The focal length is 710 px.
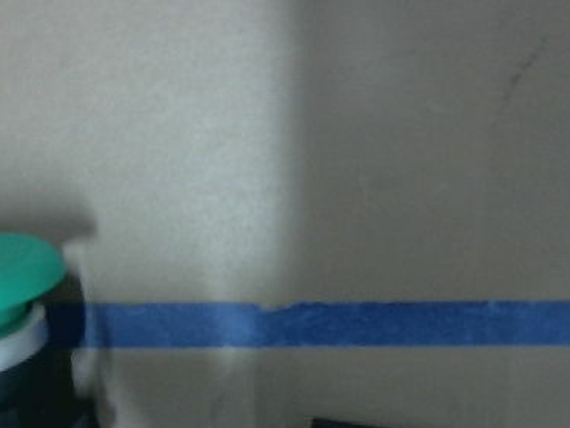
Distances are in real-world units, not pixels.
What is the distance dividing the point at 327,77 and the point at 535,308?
0.06 meters

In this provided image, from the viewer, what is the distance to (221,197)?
144 mm

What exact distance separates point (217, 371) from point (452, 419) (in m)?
0.05

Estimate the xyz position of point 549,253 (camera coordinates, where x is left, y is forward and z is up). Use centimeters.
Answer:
(-5.4, 14.2, -0.8)

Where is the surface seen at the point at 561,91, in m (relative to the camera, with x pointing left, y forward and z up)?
(-0.053, 0.136, 0.024)

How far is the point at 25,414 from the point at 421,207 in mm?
84

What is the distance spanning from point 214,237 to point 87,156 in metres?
0.03

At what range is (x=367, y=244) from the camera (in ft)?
0.47

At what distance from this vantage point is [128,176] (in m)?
0.14

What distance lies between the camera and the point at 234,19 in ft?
0.45

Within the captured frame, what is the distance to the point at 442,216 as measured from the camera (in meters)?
0.14

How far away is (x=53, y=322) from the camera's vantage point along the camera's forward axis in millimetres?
150

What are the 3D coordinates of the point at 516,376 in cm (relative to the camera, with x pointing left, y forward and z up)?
(-4.9, 14.8, -3.4)

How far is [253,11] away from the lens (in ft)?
0.45

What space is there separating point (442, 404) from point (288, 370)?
3.4cm

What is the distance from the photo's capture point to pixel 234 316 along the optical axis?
0.487 feet

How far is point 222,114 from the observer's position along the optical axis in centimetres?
14.0
